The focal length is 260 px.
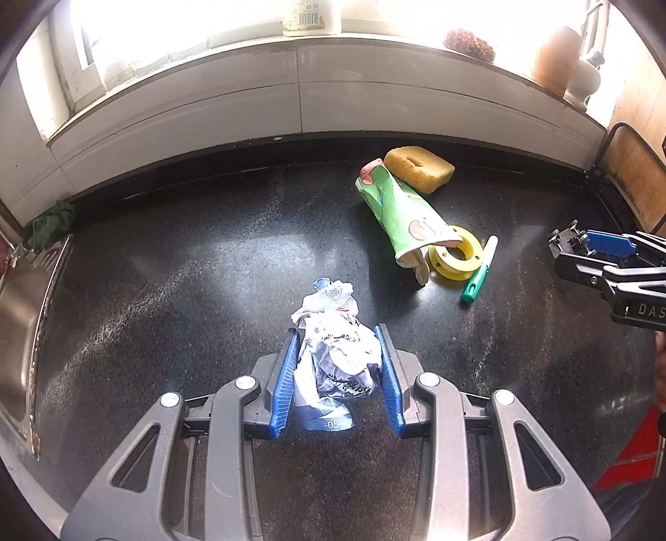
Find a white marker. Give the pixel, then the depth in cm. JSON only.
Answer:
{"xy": [479, 271], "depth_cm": 22.7}

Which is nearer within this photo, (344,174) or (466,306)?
(466,306)

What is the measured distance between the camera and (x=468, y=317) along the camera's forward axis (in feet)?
0.706

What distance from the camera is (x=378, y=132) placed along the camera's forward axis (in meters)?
0.315

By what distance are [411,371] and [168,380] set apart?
0.209 meters

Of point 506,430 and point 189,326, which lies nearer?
point 506,430

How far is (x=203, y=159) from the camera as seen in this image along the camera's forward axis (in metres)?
0.300

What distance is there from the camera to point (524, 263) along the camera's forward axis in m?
0.249

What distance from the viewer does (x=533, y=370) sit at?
181 millimetres

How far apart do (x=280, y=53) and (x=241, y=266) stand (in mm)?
249

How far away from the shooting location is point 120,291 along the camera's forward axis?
0.730 feet

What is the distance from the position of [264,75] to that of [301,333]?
293mm

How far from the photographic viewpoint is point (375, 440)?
16.1cm

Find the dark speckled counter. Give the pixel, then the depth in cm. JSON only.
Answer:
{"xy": [167, 271], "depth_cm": 23.9}

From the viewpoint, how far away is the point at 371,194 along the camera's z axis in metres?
0.242

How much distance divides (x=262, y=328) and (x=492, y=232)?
0.285m

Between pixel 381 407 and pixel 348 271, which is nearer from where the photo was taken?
pixel 381 407

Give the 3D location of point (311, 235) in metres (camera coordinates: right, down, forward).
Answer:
(-0.024, -0.036, 0.264)

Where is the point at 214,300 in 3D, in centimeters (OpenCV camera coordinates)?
(-11.3, 3.0, 22.2)
